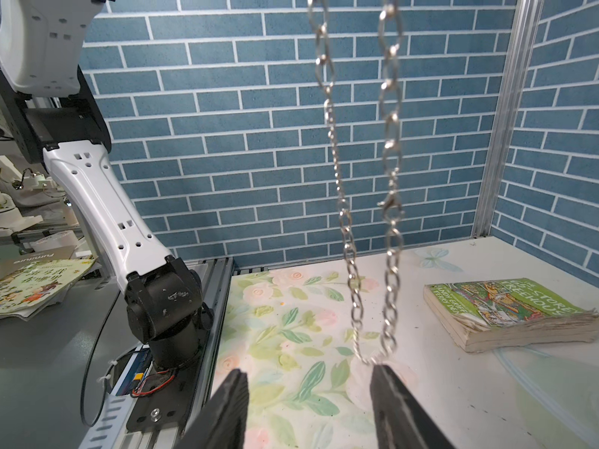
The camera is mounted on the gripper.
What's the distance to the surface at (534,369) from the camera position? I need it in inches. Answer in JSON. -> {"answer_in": 13.3}
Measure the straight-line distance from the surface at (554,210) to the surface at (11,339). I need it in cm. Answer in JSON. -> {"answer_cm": 111.2}
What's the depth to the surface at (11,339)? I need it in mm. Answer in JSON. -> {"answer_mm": 452}
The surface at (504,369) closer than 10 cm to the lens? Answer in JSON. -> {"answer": false}
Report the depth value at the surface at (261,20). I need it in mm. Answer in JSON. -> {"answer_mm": 505}
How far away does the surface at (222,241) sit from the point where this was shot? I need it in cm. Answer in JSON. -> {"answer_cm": 64.4}
